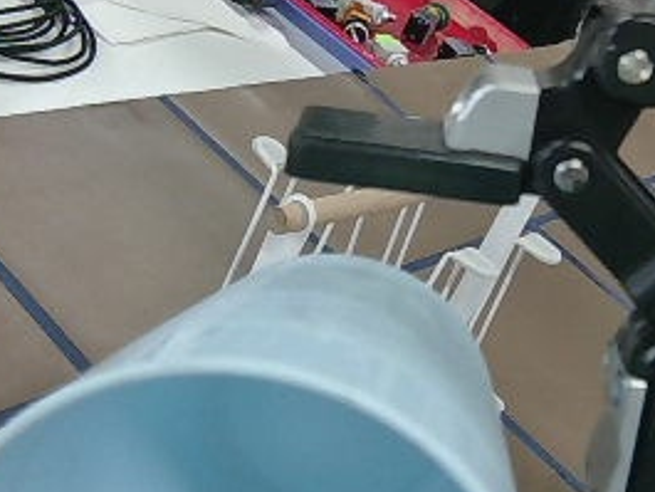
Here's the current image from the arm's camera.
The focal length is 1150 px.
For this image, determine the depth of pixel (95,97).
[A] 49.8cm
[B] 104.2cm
[B] 104.2cm

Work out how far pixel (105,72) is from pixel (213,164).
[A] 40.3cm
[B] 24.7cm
[B] 24.7cm

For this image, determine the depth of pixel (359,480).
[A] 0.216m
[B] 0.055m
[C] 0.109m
[A] 0.216m

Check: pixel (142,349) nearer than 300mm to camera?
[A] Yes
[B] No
[A] Yes

